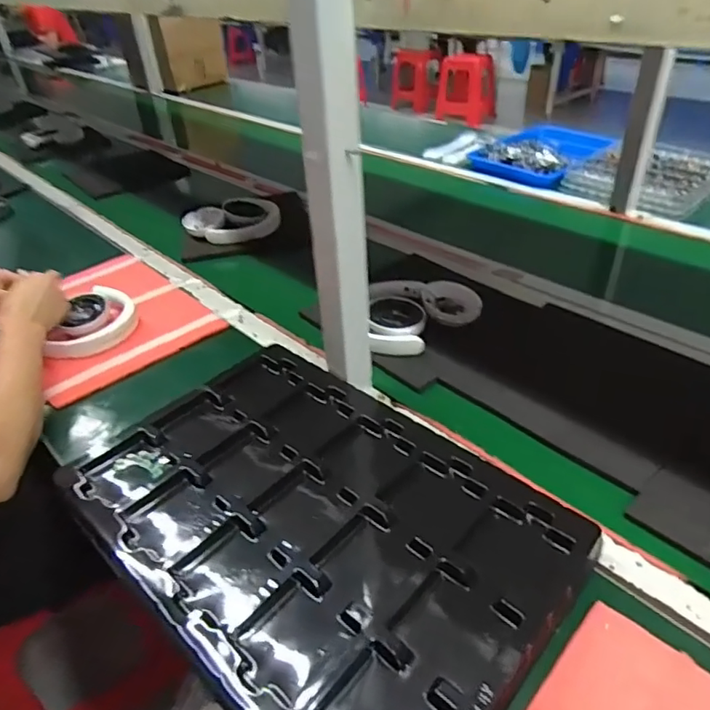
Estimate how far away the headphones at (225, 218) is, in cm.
111.5
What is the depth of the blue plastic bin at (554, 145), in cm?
134.3
